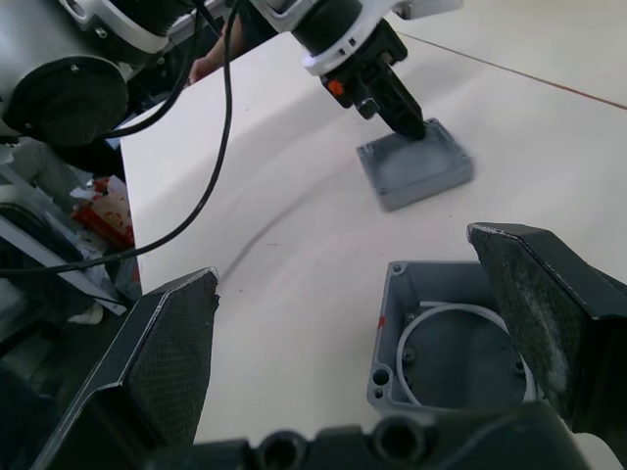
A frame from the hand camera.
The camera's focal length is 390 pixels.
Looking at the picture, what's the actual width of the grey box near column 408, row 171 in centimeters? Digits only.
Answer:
7.3
